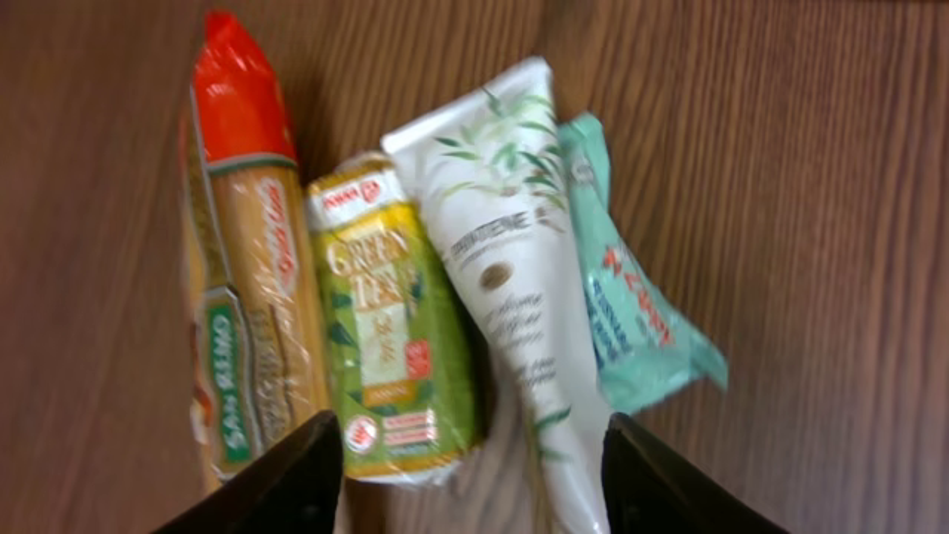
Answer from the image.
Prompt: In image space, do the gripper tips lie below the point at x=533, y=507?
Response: No

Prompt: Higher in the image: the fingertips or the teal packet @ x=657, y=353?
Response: The teal packet @ x=657, y=353

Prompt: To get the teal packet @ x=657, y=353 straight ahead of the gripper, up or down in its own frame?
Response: Down

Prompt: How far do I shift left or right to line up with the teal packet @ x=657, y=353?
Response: Right by 3.1 in

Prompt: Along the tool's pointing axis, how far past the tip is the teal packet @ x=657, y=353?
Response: 3.9 in

